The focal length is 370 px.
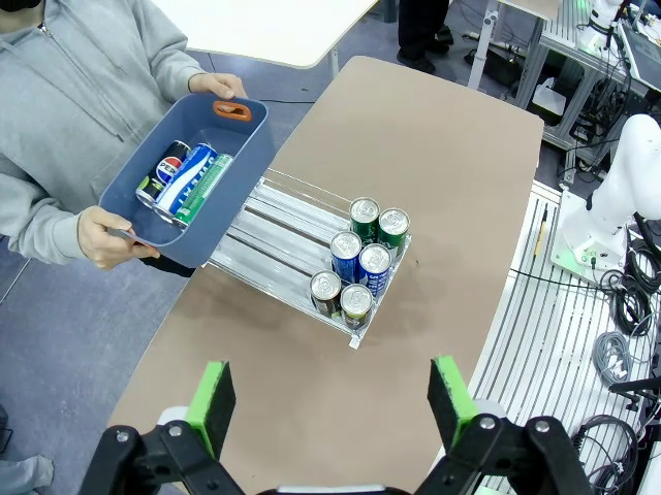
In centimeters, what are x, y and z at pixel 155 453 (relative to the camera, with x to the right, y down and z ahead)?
(-5.1, 5.9, 8.9)

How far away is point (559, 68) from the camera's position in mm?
1758

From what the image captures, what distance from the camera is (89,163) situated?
578 millimetres

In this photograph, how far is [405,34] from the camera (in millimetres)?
2062

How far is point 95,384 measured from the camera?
1503 millimetres

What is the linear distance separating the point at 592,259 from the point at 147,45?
3.886 ft

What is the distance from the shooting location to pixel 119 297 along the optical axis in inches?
66.96

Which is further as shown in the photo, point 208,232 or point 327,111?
point 327,111

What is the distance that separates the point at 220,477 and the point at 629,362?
3.332 feet

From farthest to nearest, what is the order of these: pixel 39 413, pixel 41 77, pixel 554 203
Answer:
pixel 39 413 > pixel 554 203 > pixel 41 77

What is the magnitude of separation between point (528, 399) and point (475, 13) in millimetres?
3190

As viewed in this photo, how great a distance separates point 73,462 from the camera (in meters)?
1.316

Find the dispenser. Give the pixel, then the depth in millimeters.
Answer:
(274, 221), 794 millimeters

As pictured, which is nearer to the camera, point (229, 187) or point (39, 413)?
point (229, 187)

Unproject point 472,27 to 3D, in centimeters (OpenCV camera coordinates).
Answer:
(116.9, -185.0, 252.6)

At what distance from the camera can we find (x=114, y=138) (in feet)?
1.987

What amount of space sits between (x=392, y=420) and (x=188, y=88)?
74.1 centimetres

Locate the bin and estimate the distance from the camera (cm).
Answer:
(235, 180), 57.0 cm

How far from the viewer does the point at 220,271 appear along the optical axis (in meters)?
0.753
